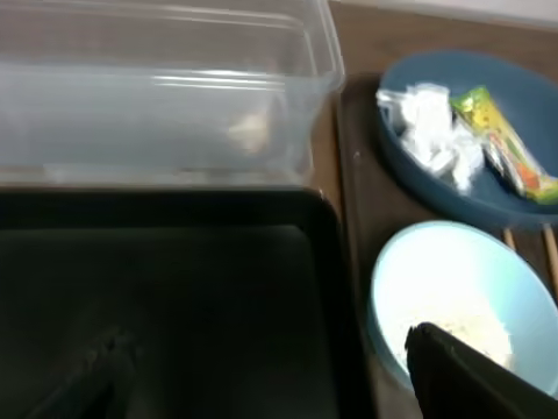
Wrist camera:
### If this photo were cropped to just its right half, would most of the yellow-green snack wrapper at (543,187) survive the crop?
Yes

### With the camera turning leftward, would whatever is at the centre of the current view leave the shot later or earlier than the yellow-green snack wrapper at (543,187)?
Later

### Suppose the image is mirrored so that its top and bottom trade places. Is the light-blue bowl at (443,256) then on the left or right side?
Right

